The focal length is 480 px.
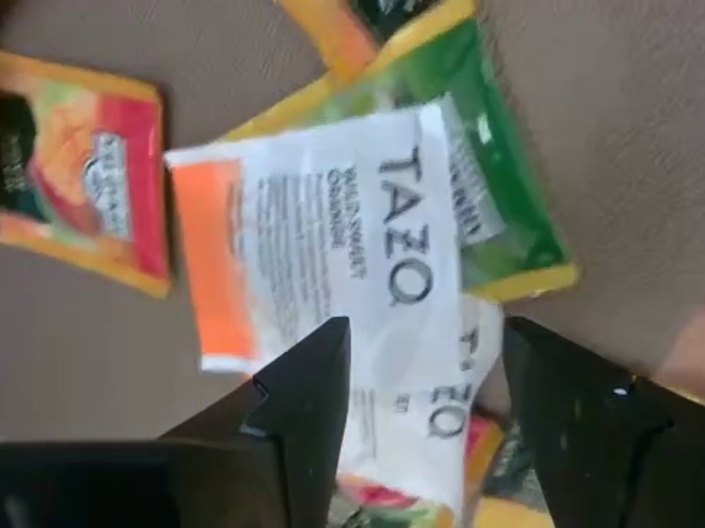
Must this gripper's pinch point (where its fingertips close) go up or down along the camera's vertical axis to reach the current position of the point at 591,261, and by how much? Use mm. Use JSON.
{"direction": "up", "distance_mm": 19}

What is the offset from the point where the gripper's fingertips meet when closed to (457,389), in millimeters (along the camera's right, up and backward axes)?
(7, -13, -10)

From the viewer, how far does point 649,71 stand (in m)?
0.086

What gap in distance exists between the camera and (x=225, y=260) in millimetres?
135

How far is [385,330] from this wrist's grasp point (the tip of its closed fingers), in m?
0.016

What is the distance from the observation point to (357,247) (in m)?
0.115

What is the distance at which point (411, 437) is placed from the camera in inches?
5.09

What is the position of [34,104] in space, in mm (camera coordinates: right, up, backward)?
(-96, 48, -151)

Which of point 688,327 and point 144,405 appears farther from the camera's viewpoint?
point 144,405

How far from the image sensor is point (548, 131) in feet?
0.318

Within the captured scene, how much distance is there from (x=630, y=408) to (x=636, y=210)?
0.164 feet

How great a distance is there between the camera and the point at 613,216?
9.8 centimetres

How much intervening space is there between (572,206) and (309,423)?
0.234 feet

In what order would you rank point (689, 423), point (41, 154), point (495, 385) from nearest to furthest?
point (689, 423) → point (495, 385) → point (41, 154)

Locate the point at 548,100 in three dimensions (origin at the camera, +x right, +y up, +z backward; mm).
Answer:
(40, 34, -95)

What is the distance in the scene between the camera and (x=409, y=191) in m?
0.107

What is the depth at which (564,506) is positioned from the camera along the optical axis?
7.8cm

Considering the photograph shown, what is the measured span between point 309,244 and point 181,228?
0.046 metres

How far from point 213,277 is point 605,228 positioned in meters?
0.102

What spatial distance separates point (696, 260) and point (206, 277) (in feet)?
0.402

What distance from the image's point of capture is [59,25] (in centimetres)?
14.0

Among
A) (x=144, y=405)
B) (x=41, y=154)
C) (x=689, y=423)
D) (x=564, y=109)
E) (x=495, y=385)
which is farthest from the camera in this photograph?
(x=144, y=405)

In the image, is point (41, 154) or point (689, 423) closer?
point (689, 423)

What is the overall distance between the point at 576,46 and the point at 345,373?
3.10 inches

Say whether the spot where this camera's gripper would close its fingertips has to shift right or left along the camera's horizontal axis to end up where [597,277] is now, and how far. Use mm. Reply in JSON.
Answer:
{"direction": "right", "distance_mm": 36}

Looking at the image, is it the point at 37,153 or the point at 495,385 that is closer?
the point at 495,385

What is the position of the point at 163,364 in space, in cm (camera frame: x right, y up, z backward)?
(-6.7, -3.6, -17.6)
